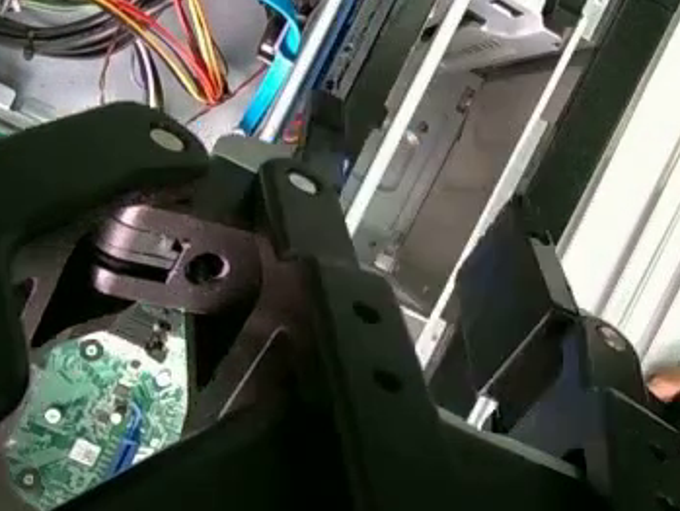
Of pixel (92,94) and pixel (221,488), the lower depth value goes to pixel (221,488).
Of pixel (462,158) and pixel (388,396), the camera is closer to pixel (388,396).
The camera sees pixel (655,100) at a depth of 0.45 m.
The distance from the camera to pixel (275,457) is 0.08 m.
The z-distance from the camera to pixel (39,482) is 0.40 m.
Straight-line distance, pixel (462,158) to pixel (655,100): 0.14 m.
